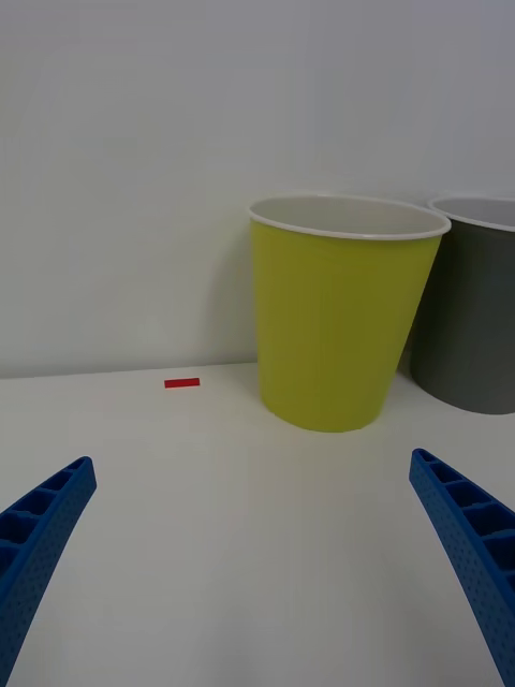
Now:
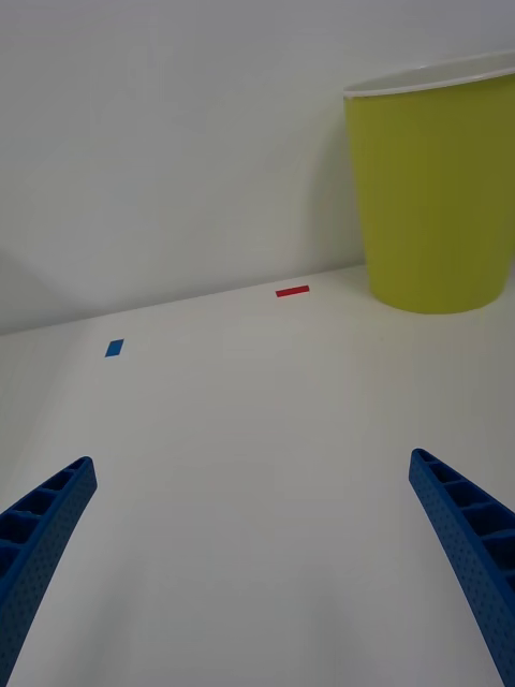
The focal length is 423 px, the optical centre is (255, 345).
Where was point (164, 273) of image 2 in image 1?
[44, 346]
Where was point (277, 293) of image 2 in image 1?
[165, 383]
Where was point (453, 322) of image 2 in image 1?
[333, 442]
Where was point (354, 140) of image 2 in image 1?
[256, 257]
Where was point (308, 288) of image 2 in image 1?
[199, 381]
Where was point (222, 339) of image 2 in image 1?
[96, 434]
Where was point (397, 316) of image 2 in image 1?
[282, 428]
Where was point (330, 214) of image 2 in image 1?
[230, 311]
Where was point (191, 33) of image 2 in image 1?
[107, 120]
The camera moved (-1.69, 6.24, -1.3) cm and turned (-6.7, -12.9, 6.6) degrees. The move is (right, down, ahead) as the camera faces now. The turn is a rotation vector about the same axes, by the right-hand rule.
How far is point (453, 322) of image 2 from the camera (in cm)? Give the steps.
Match in image 1: (333, 442)
Lens distortion: small
Without the rotation = (333, 442) rotated by (6.7, 12.9, -6.6) degrees = (444, 380)
Shift in y = 380 - 322 = 58 px
Pixels from centre = 380 - 345 = 35 px
Depth = (focal length * move down - pixels from centre * move ahead) / shift = (423 * 6.24 - 35 * (-1.3)) / 58 = (2639.52 - (-45.5)) / 58 = 2685.02 / 58 = 46.3 cm
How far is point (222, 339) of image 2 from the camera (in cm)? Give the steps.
Match in image 1: (96, 434)
Lens distortion: small
Without the rotation = (96, 434) rotated by (6.7, 12.9, -6.6) degrees = (207, 391)
Shift in y = 391 - 339 = 52 px
Pixels from centre = 391 - 345 = 46 px
Depth = (focal length * move down - pixels from centre * move ahead) / shift = (423 * 6.24 - 46 * (-1.3)) / 52 = (2639.52 - (-59.8)) / 52 = 2699.32 / 52 = 51.9 cm
